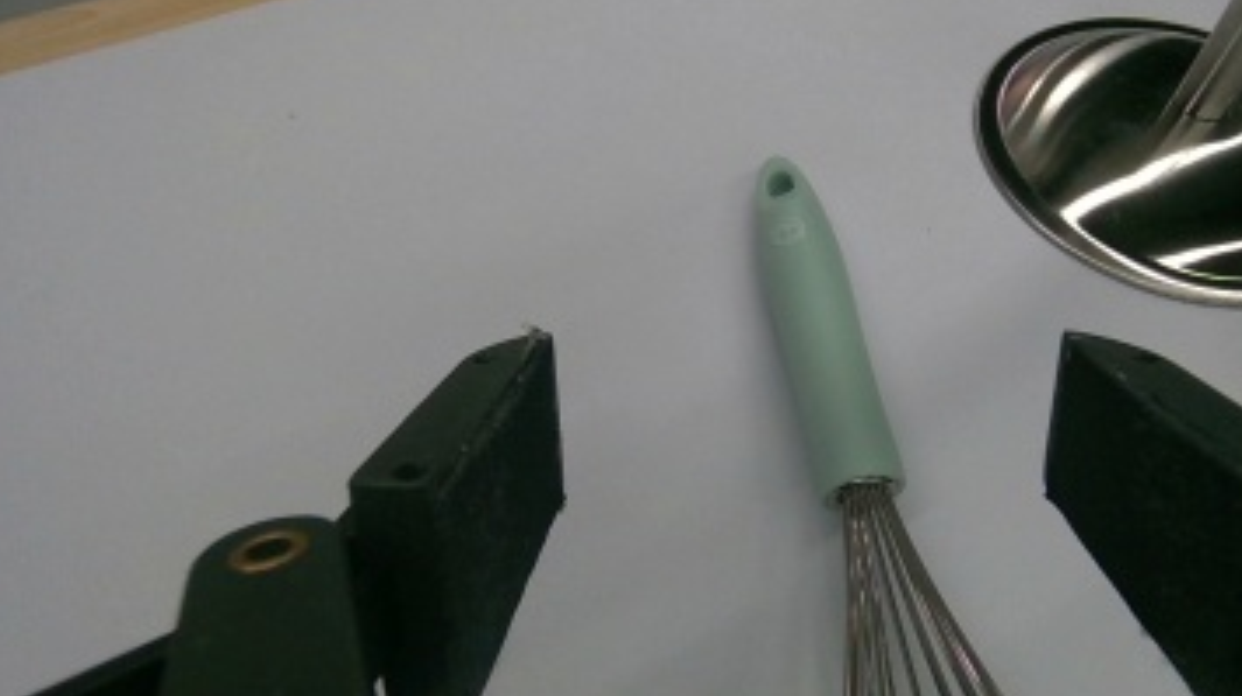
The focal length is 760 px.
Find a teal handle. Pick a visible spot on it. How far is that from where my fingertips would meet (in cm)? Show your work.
Where the fingertips would meet: pixel (796, 383), depth ≈ 11.2 cm
Teal handle: pixel (802, 267), depth ≈ 22.2 cm
Ahead = object depth - fingertip depth = 22.2 - 11.2 = 11.0 cm
Right of the fingertips ≈ 1.2 cm
Down from the fingertips ≈ -2.7 cm
Total distance = √(ahead² + right² + down²) = √(11.0² + 1.2² + (-2.7)²) = 11.4 cm
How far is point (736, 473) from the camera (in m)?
0.21
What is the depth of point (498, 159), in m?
0.28
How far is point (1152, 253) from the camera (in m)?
0.25
